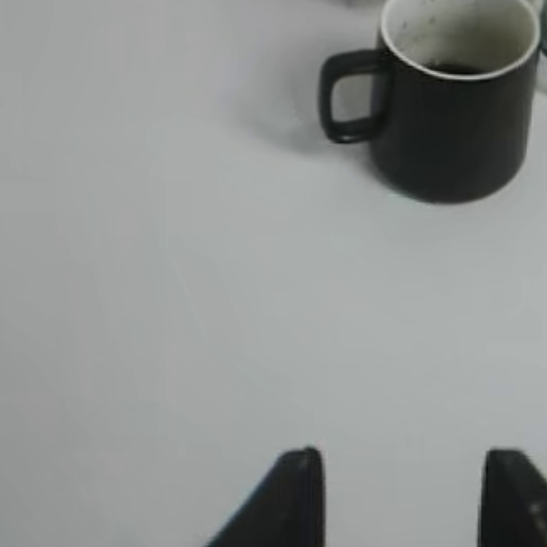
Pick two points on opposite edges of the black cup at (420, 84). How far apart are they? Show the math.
Real size: about 10.8 cm
Endpoints: (319, 73), (532, 98)
Size in pixels = sqrt((532 - 319)^2 + (98 - 73)^2) = 214 px
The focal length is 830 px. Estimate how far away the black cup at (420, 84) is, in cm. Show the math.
Distance from the camera = focal length * real size / size in pixels = 830 * 10.8 / 214 = 41.9 cm
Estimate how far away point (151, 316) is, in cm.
40.5
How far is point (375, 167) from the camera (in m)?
0.468
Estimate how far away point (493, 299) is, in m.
0.417
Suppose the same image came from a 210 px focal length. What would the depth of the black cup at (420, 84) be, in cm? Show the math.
Distance from the camera = focal length * real size / size in pixels = 210 * 10.8 / 214 = 10.6 cm
